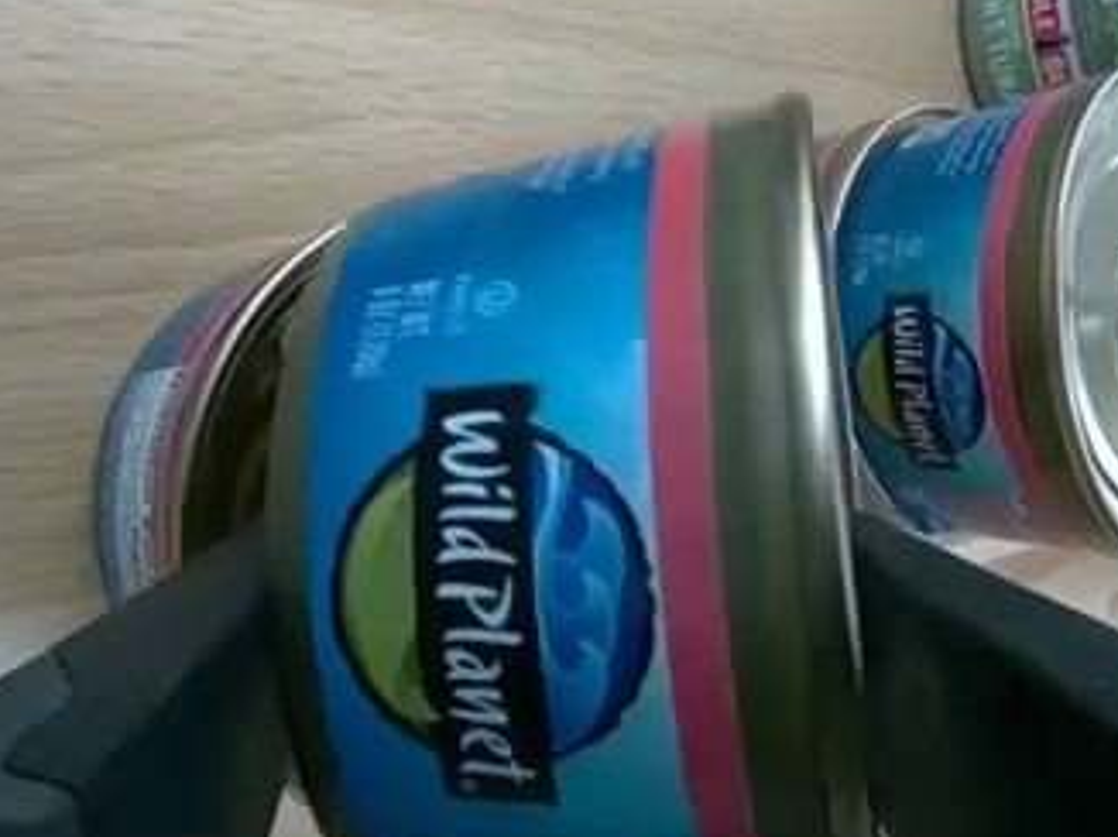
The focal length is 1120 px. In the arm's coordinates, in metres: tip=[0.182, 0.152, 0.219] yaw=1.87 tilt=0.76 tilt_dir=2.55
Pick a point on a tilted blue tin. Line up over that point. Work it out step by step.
Tilted blue tin: pixel (557, 543)
Spot straight below the gripper: (221, 525)
Error right in the picture ≈ -0.022 m (measured parallel to the ground, though from here the point appears right of the landing spot)
Error up in the picture ≈ 0.004 m
Picture right, in the arm's axes = (cos(yaw), sin(yaw)) = (cos(1.87), sin(1.87)) = (-0.295, 0.956)
Picture up, in the arm's axes = (-sin(yaw), cos(yaw)) = (-0.956, -0.295)
Move = error right × picture right + error up × picture up = -0.022 × (-0.295, 0.956) + 0.004 × (-0.956, -0.295) = (0.003, -0.022) m
Goal = tip + move = (0.182, 0.152) + (0.003, -0.022) = (0.185, 0.130) m
Length of the move = √(0.003² + (-0.022)²) = 0.022 m
Lined up before the move (within 0.02 m)? 0.022 ≥ 0.02, so no
